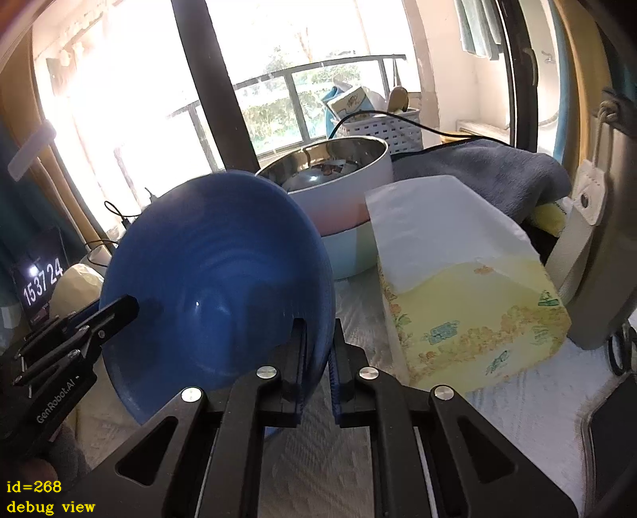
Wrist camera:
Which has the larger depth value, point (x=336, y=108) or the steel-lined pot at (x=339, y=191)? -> point (x=336, y=108)
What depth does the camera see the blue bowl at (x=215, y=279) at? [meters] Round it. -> about 0.18 metres
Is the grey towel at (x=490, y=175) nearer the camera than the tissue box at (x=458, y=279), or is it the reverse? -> the tissue box
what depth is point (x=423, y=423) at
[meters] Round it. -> about 0.06 metres
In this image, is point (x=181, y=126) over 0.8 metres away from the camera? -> yes
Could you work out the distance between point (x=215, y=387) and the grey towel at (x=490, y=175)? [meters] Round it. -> about 0.31 metres
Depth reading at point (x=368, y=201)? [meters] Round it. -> about 0.13 metres
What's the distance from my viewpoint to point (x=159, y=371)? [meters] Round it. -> about 0.14 metres
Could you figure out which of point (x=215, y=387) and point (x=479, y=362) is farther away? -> point (x=215, y=387)
